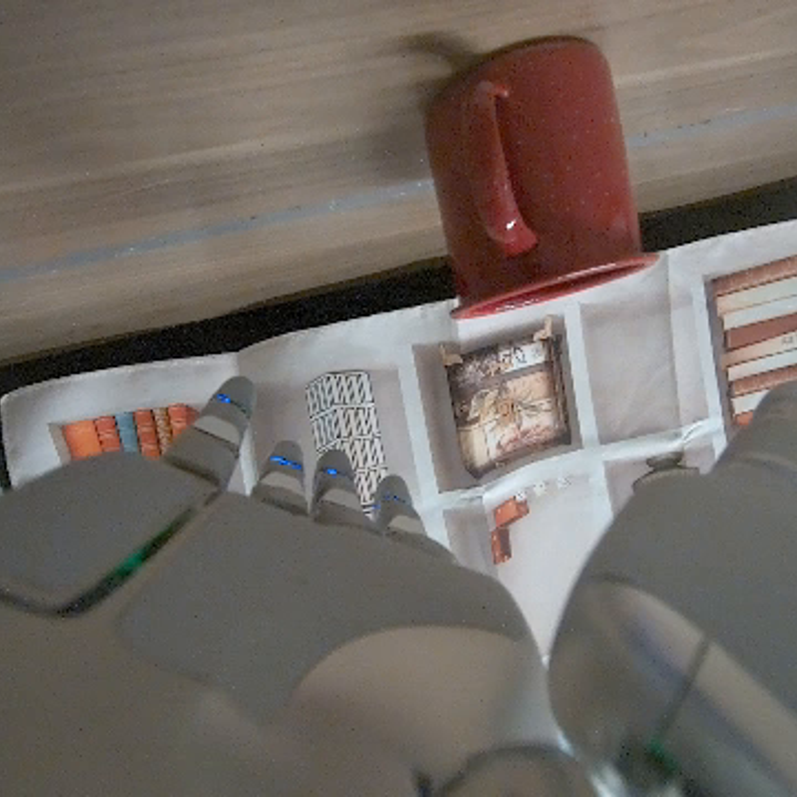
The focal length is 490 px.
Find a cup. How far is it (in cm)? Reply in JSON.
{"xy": [532, 180], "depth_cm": 17.7}
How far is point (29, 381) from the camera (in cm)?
48.1
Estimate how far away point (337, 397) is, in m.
0.481
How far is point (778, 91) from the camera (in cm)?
28.5
